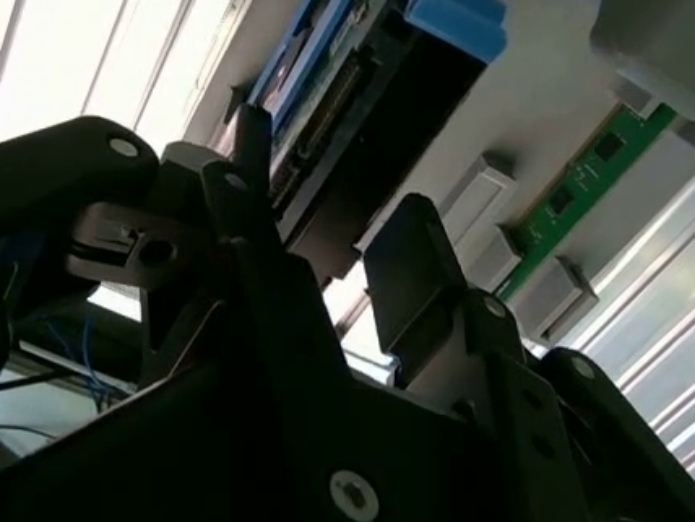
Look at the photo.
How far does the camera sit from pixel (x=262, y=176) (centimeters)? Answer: about 12.1 centimeters
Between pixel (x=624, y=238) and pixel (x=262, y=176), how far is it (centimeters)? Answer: about 24.5 centimeters
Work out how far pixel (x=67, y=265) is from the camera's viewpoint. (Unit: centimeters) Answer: about 10.2 centimeters
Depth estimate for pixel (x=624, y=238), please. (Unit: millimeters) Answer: about 317 millimeters
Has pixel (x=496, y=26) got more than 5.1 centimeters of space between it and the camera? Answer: yes
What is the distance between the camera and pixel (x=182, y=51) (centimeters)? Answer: about 25.9 centimeters
